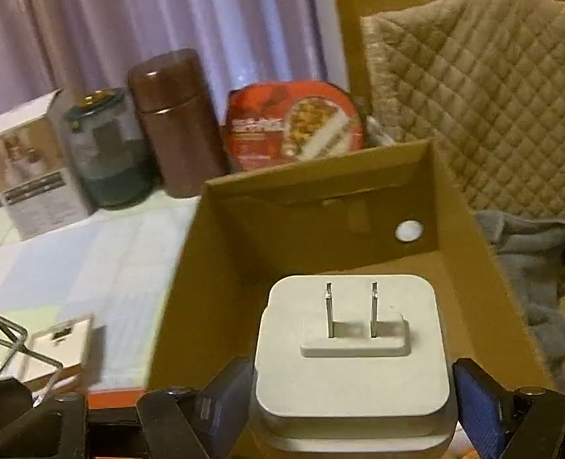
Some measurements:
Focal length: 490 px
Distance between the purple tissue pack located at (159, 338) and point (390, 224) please Not in the image
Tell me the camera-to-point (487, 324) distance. Approx. 31.5 centimeters
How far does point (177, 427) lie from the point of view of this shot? Approx. 8.2 centimeters
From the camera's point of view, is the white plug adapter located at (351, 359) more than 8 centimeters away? Yes
